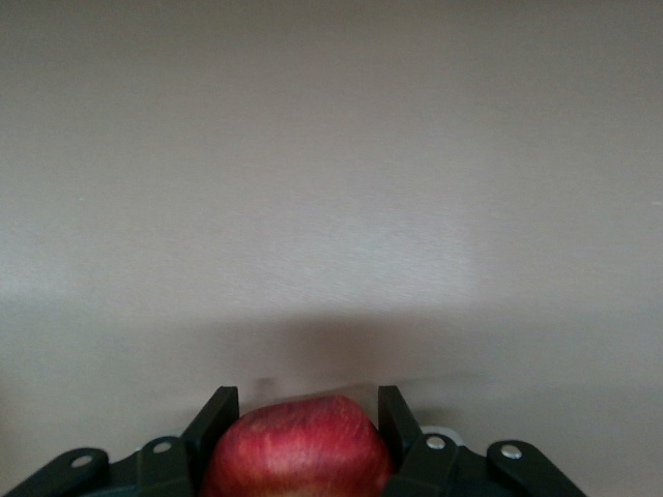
What depth would a depth sensor at the camera report for the point at <450, 386>? Give it in millimetres.
176 mm
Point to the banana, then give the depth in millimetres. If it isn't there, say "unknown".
unknown
Can you tell how far the point at <477, 373> is from the camera? Give it in millimetres.
176 mm
For this image, is the camera closer to the point at <163, 164> or not, when compared with the apple? Write 1 for yes and 0 for no. If it isn't there, say "unknown".
0
